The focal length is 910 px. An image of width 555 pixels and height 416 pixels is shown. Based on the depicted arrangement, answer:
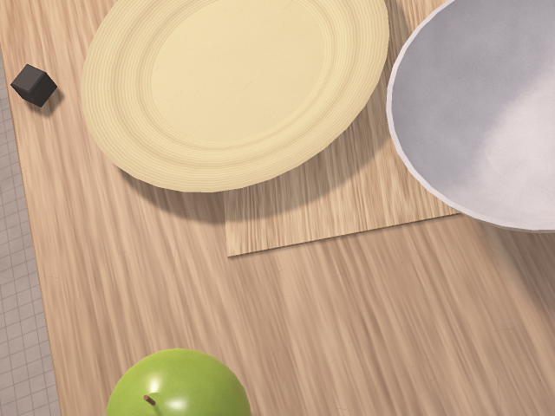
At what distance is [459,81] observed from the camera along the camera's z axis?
56.8cm

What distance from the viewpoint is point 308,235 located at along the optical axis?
0.56 metres

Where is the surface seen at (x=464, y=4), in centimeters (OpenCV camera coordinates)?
(11.3, -12.3, 55.4)

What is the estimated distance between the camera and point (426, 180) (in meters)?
0.50

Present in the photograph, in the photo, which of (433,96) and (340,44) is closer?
(433,96)

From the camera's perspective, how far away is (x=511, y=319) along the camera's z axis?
50.8cm

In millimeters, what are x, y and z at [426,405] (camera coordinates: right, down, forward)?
(81, 108, 498)

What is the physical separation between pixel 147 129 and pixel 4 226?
0.96 metres

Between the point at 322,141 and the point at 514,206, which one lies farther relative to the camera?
the point at 322,141

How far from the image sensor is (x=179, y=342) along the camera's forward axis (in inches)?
21.84

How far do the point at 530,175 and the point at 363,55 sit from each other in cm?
13.7

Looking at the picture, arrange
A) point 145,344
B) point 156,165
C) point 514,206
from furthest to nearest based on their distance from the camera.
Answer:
point 156,165 → point 145,344 → point 514,206

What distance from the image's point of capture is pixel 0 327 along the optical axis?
1.42 meters

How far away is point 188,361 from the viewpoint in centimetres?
47.7

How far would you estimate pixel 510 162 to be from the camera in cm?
54.7

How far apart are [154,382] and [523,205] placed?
0.761 ft

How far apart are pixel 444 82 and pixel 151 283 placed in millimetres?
223
